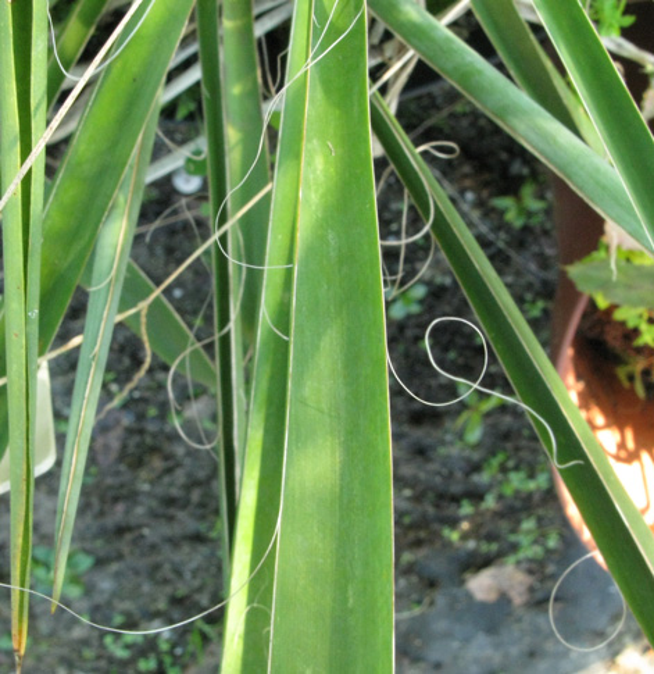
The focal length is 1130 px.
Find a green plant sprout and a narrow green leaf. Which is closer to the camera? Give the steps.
Green plant sprout: at (522, 206), depth: about 88.5 cm
Narrow green leaf: at (99, 342), depth: about 49.9 cm
Depths: 49.9 < 88.5
Closer to the camera: narrow green leaf
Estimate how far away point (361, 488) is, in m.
0.405
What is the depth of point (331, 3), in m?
0.465
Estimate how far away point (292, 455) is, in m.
0.411
